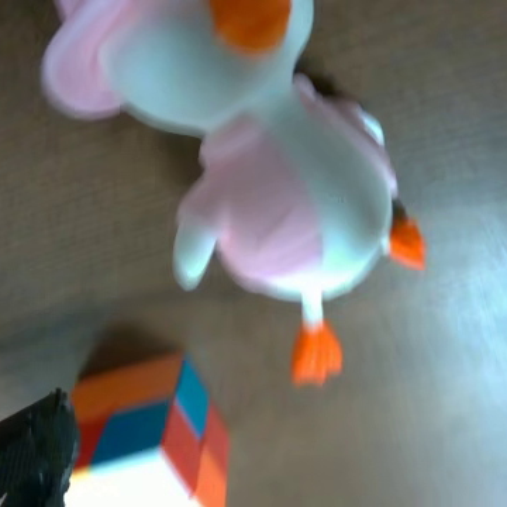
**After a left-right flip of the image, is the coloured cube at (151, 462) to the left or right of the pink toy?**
right

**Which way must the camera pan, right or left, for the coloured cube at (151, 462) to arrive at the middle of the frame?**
left

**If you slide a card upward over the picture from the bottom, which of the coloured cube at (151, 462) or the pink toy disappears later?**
the pink toy

